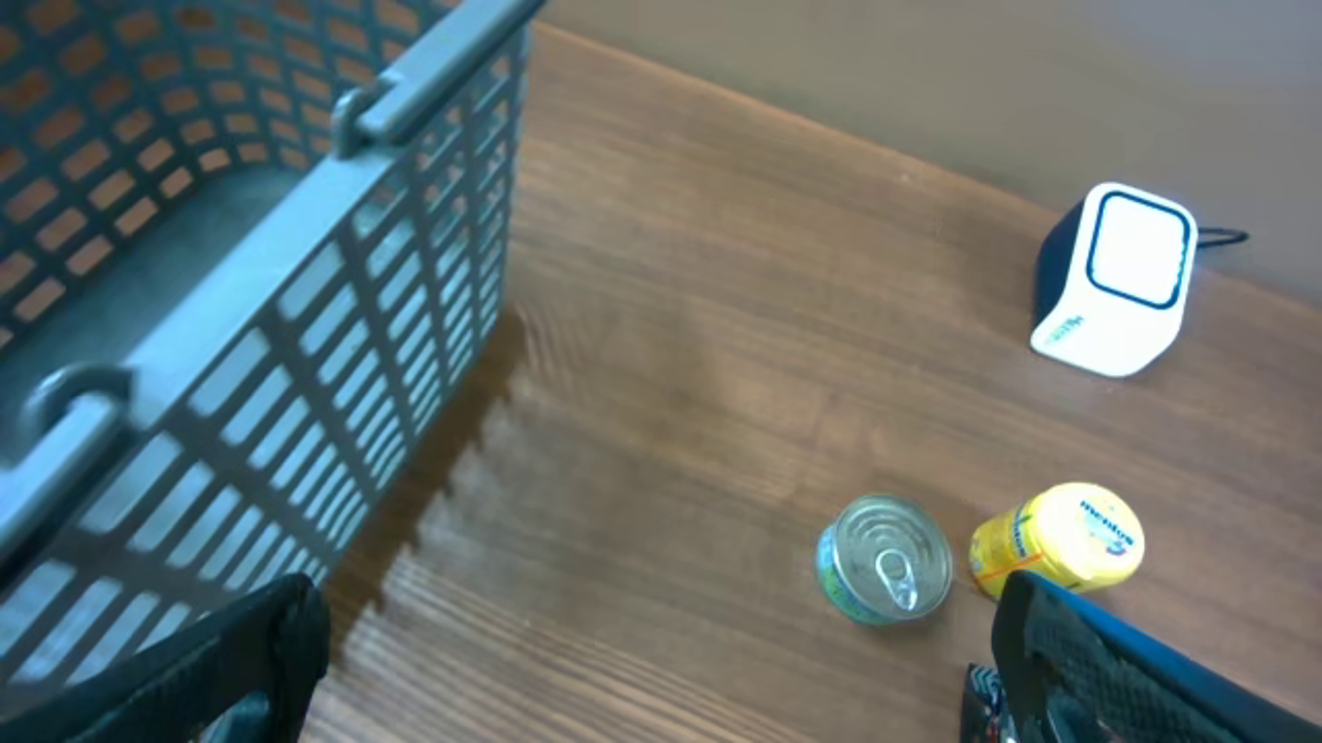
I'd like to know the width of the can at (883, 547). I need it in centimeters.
8.1
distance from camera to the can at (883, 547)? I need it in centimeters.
40.6
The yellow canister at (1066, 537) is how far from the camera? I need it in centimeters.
36.1
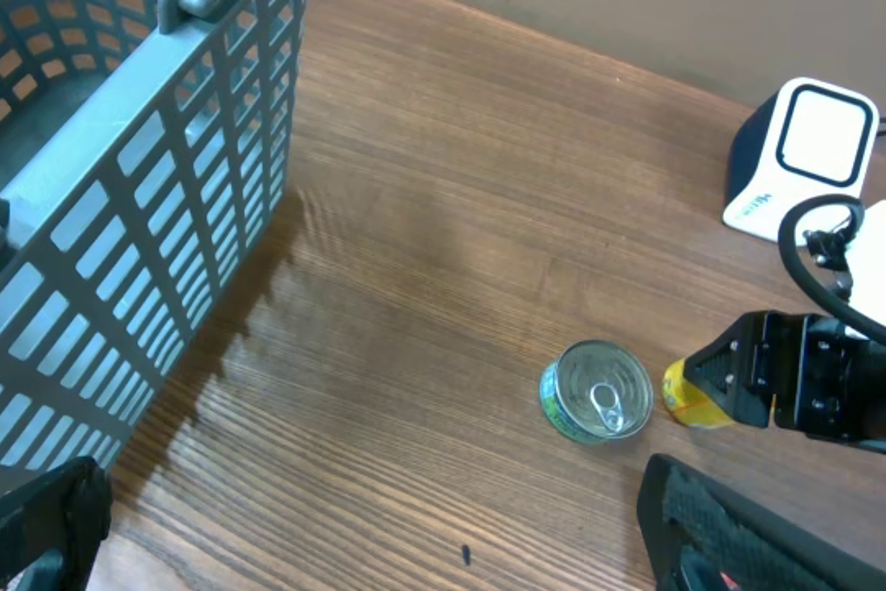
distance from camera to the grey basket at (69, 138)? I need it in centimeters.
15.0
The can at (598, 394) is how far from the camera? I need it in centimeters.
39.1
